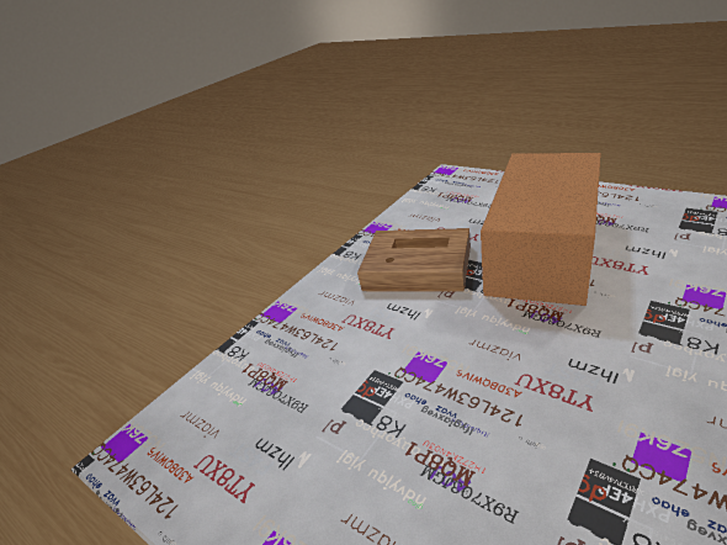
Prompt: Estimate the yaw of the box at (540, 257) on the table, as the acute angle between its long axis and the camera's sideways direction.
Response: 67°

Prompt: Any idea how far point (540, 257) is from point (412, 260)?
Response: 0.117 metres

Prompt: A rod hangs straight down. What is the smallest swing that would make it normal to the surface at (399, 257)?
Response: 1°

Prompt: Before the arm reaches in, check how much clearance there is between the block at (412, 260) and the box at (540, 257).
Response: 0.018 metres

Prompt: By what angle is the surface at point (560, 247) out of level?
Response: 90°

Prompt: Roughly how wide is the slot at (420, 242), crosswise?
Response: 0.018 metres

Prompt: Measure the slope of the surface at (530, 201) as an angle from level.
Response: 0°

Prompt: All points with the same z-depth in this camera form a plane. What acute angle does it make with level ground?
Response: 56°

